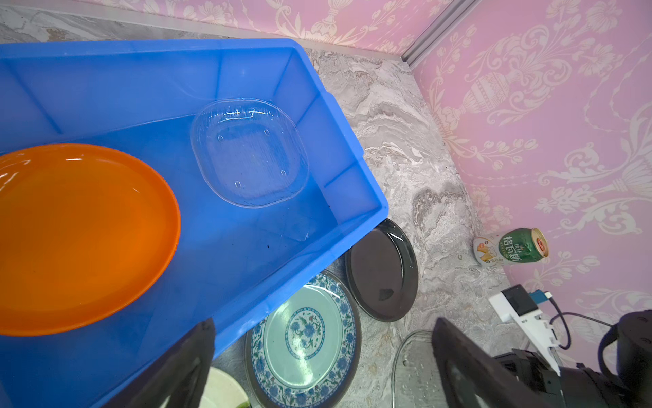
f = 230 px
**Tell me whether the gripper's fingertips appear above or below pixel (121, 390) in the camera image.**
Above

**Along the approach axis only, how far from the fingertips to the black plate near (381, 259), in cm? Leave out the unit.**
23.4

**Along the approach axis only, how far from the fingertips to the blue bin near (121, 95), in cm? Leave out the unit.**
17.5

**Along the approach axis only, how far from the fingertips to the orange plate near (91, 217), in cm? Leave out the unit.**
11.9

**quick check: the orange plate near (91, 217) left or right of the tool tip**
left

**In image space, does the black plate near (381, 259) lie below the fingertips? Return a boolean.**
False

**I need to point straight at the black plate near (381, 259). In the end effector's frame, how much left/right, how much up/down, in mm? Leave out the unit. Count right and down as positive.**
99, 164

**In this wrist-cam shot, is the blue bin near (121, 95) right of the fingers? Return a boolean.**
False

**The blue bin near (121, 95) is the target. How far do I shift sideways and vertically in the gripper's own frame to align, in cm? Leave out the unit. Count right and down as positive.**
-18.9, -7.3

